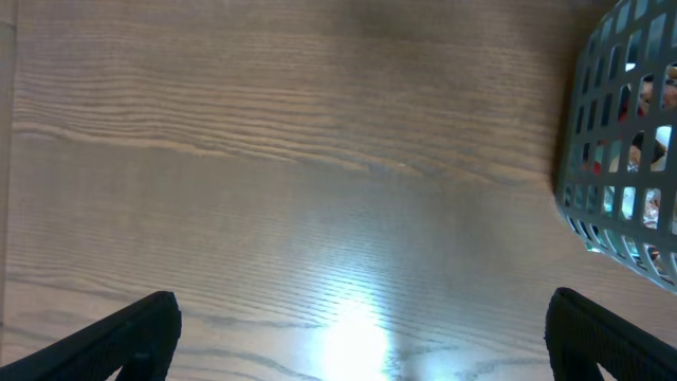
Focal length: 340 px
what is distance between the spot at pixel x=212, y=296 and the spot at pixel x=263, y=350
Measure in millimetres. Answer in a sentence. Answer: The distance separating the spot at pixel x=212, y=296 and the spot at pixel x=263, y=350 is roughly 89 millimetres.
What's the z-distance of the spot at pixel x=408, y=83 from the camera (millimetres)? Answer in a sentence. Answer: Measured from the camera, the spot at pixel x=408, y=83 is 370 millimetres away.
Where along the depth axis is the spot at pixel x=493, y=120, counting from the camera (millimetres)? Answer in a sentence. Answer: Along the camera's viewing axis, the spot at pixel x=493, y=120 is 361 millimetres out.
I need the actual distance from the spot at pixel x=129, y=195 to the spot at pixel x=250, y=77, not the on-screen one. Measure in millimetres. Answer in a sentence. Answer: The spot at pixel x=250, y=77 lies at a distance from the spot at pixel x=129, y=195 of about 205 millimetres.
What's the camera's distance to the spot at pixel x=263, y=350 (millimetres)? Answer in a sentence. Answer: The spot at pixel x=263, y=350 is at a depth of 403 millimetres.
How far into the scene is the spot at pixel x=250, y=77, counting from the camera (millimetres)? Answer in a sentence. Answer: The distance from the camera to the spot at pixel x=250, y=77 comes out to 390 millimetres.
How far is the spot at pixel x=408, y=83 away from the spot at pixel x=369, y=79 (millimetres)? Answer in a sentence. Answer: The 3D distance between the spot at pixel x=408, y=83 and the spot at pixel x=369, y=79 comes to 42 millimetres.
Find the distance between the spot at pixel x=369, y=79 and the camera. Measure in millimetres. Answer in a sentence. Answer: Relative to the camera, the spot at pixel x=369, y=79 sits at a depth of 374 millimetres.
